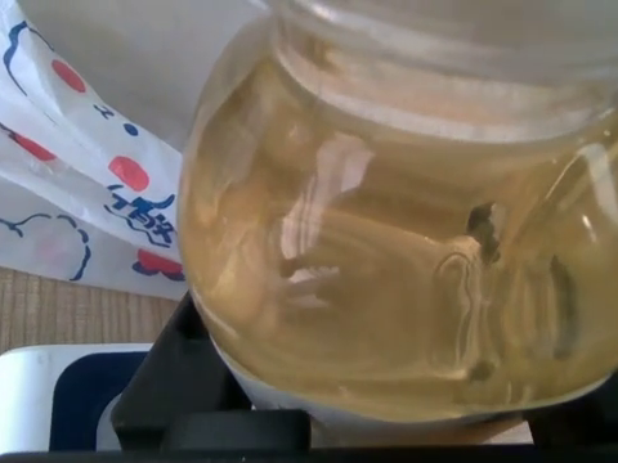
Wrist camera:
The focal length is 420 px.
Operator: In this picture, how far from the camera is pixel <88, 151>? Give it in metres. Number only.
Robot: 0.151
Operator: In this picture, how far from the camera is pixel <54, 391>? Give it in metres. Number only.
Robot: 0.124
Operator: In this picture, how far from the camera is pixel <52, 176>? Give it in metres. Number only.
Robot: 0.172
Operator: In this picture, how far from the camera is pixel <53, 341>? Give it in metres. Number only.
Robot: 0.181
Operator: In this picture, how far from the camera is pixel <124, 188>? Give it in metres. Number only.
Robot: 0.157
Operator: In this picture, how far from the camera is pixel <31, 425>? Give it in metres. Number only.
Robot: 0.116
